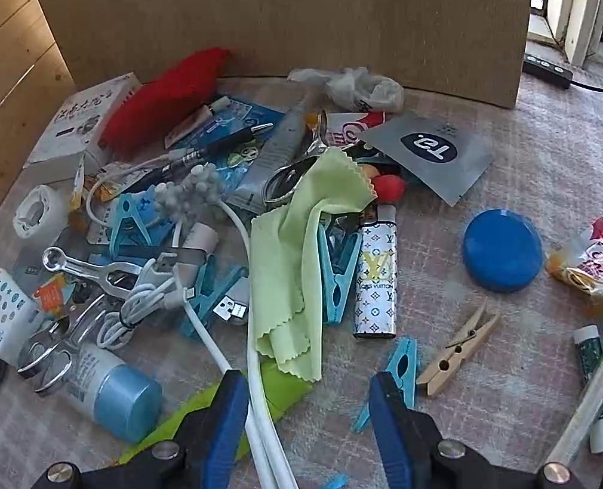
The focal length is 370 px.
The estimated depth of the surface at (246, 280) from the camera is 21.3 centimeters.
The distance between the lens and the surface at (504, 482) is 6.1 centimeters.
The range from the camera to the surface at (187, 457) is 7.1 centimeters.
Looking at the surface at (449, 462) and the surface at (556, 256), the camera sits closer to the surface at (449, 462).
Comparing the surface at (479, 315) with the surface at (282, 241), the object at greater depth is the surface at (282, 241).
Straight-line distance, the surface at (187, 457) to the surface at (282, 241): 13.8 centimeters.
